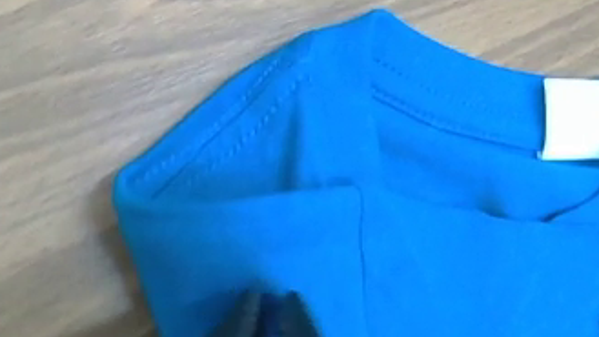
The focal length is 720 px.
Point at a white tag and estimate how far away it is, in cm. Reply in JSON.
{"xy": [578, 104], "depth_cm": 21.0}
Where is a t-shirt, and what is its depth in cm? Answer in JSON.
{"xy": [508, 286], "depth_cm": 19.6}
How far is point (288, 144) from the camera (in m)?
0.17
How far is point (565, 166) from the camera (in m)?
0.21
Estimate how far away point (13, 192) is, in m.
0.15
